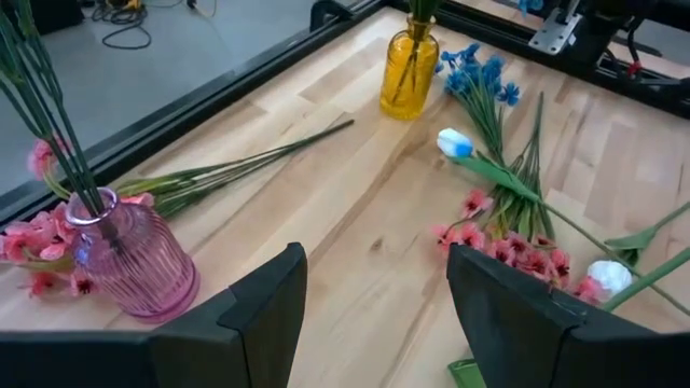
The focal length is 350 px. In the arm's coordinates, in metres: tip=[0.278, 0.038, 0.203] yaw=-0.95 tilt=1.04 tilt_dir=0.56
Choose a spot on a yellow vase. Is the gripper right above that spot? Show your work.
Yellow vase: at (413, 47)
Going straight down, the gripper lands: below the image
Offset right in the image ≈ 0.079 m
Offset up in the image ≈ 0.351 m
Image right, in the arm's axes = (cos(yaw), sin(yaw)) = (cos(-0.95), sin(-0.95)) = (0.582, -0.813)
Image up, in the arm's axes = (-sin(yaw), cos(yaw)) = (0.813, 0.582)
Move = offset right × image right + offset up × image up = 0.079 × (0.582, -0.813) + 0.351 × (0.813, 0.582) = (0.331, 0.140) m
Goal = tip + move = (0.278, 0.038) + (0.331, 0.140) = (0.609, 0.178) m
Length of the move = √(0.331² + 0.140²) = 0.359 m
Lined up (within 0.02 m)? 0.359 ≥ 0.02, so no
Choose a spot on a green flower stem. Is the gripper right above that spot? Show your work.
Green flower stem: at (597, 243)
Going straight down, the gripper lands: below the image
Offset right in the image ≈ 0.274 m
Offset up in the image ≈ 0.141 m
Image right, in the arm's axes = (cos(yaw), sin(yaw)) = (cos(-0.95), sin(-0.95)) = (0.582, -0.813)
Image up, in the arm's axes = (-sin(yaw), cos(yaw)) = (0.813, 0.582)
Move = offset right × image right + offset up × image up = 0.274 × (0.582, -0.813) + 0.141 × (0.813, 0.582) = (0.274, -0.141) m
Goal = tip + move = (0.278, 0.038) + (0.274, -0.141) = (0.552, -0.103) m
Length of the move = √(0.274² + (-0.141)²) = 0.308 m
Lined up (within 0.02 m)? 0.308 ≥ 0.02, so no
